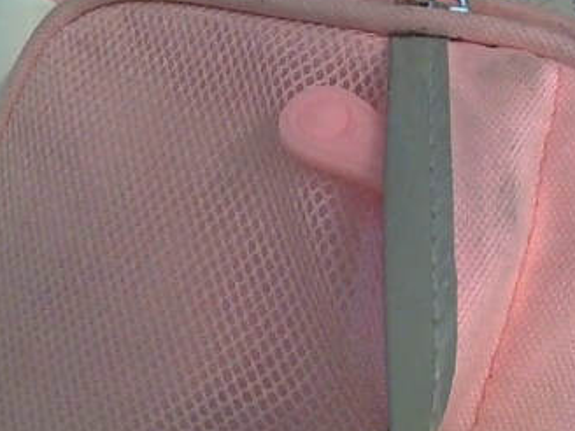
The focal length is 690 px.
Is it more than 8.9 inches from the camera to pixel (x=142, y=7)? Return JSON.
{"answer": false}
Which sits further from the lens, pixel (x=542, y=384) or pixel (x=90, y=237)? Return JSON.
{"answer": "pixel (x=90, y=237)"}
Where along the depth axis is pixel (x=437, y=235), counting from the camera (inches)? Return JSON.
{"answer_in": 3.9}
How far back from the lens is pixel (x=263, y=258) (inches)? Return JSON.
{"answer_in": 4.7}
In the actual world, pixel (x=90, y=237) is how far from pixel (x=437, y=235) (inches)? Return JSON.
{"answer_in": 2.6}
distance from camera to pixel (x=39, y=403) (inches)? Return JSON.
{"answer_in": 5.0}
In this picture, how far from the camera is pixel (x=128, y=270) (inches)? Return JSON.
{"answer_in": 5.0}
